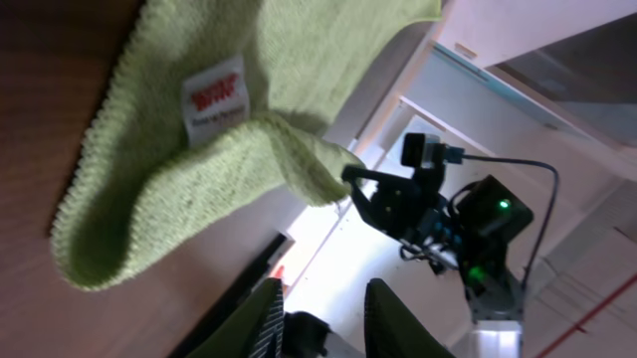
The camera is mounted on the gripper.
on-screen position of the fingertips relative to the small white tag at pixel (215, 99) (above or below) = below
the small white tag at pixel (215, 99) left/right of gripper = left
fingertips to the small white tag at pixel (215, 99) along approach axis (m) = 0.033
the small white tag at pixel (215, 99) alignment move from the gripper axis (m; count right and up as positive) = (-0.033, 0.050)
